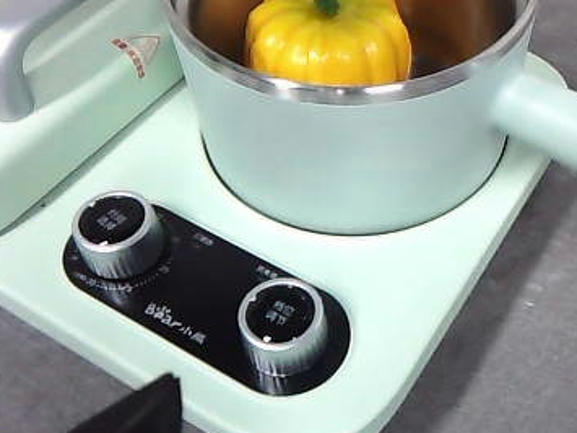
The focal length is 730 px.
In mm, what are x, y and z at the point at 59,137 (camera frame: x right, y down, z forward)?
(-102, -36, 349)

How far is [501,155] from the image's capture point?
34.3 centimetres

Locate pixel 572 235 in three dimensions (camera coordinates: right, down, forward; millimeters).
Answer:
(154, 10, 381)

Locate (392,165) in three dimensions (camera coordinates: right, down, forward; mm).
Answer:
(41, -21, 291)

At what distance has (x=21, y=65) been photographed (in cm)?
33.6

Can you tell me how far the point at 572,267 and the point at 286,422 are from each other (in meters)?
0.183

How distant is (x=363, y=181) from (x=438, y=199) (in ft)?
0.135

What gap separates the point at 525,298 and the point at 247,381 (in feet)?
0.510

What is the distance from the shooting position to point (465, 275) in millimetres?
307

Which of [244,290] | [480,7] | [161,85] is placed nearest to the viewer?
[244,290]

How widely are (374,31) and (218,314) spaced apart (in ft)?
0.483

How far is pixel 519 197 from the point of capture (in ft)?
1.092

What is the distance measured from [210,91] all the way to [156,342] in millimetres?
102

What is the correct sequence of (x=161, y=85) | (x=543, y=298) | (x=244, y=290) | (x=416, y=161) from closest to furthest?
(x=416, y=161) < (x=244, y=290) < (x=543, y=298) < (x=161, y=85)

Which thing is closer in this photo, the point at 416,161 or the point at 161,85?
the point at 416,161

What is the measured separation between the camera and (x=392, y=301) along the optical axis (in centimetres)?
30.3

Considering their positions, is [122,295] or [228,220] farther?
[228,220]

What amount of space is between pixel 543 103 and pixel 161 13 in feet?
0.659

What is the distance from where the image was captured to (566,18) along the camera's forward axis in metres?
0.495

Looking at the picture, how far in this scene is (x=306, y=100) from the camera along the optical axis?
0.267 meters

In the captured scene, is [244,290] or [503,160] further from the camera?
[503,160]

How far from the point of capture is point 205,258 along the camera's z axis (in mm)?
326

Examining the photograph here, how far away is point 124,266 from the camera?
31.5cm
